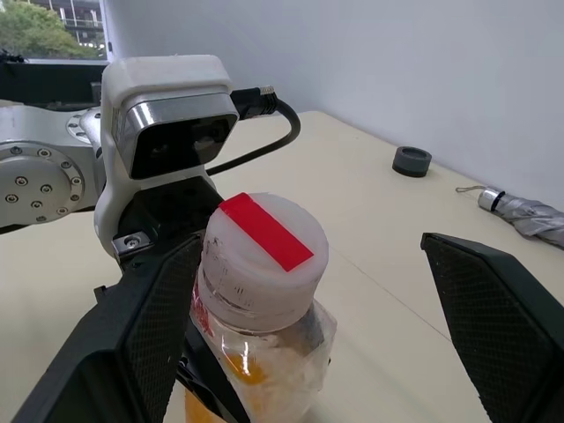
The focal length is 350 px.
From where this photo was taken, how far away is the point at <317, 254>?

11.2 cm.

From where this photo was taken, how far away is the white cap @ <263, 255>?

10.6 cm.

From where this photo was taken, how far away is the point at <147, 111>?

11.7 cm.

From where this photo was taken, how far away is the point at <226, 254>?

10.7 cm.

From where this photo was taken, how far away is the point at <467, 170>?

65.1 cm.

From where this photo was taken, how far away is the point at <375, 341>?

31.2 cm.

